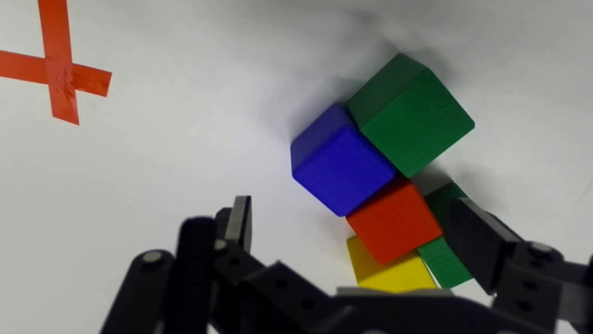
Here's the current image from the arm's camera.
The segment joining the blue cube at (345, 168) and the red cube at (395, 220) has a length of 53 mm.
Comparing the yellow cube at (398, 275) and the green cube at (416, 121), the more distant object is the yellow cube.
The camera sees the red cube at (395, 220) at a depth of 244 mm.
